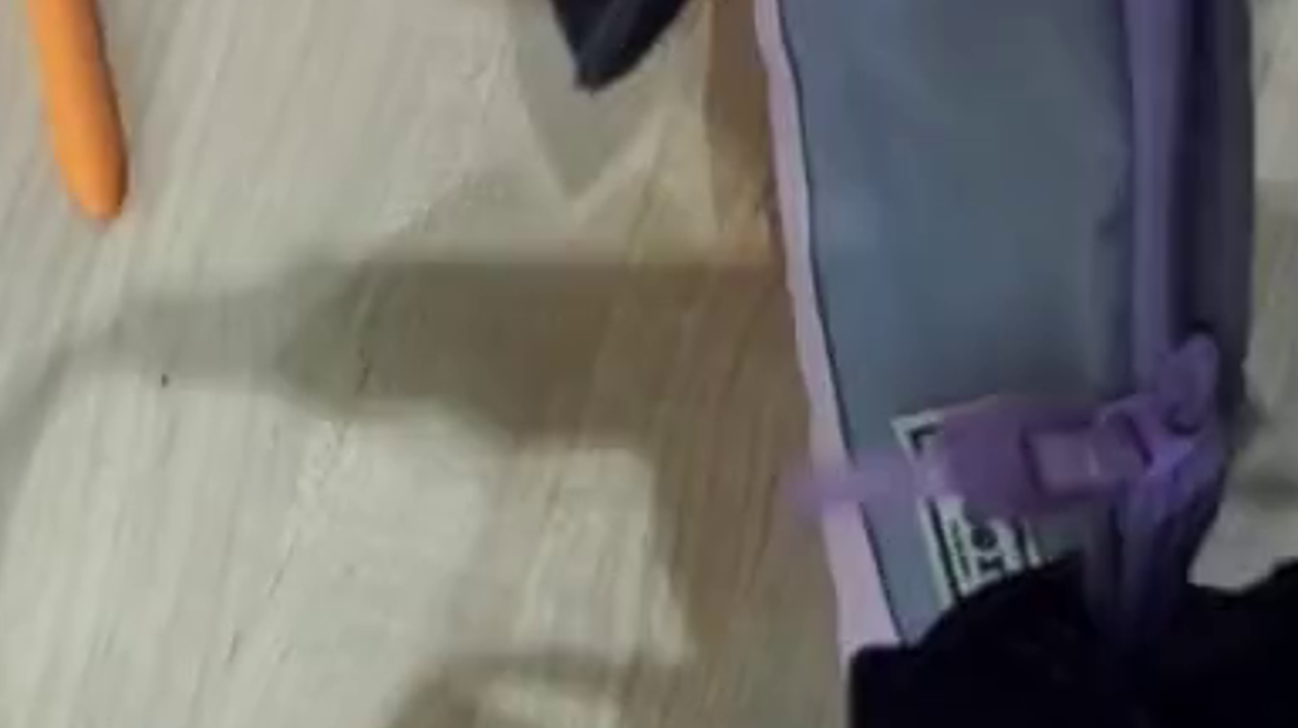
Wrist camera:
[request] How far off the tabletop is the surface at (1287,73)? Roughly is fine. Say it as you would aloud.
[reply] Zero centimetres.
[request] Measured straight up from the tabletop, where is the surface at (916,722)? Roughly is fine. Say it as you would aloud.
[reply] Fourteen centimetres.
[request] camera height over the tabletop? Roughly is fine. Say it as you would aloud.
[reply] Twenty-six centimetres.
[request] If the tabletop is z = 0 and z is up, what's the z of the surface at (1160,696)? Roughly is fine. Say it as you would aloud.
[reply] Fourteen centimetres.
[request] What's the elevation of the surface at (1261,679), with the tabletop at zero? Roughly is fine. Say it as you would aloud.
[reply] Fifteen centimetres.
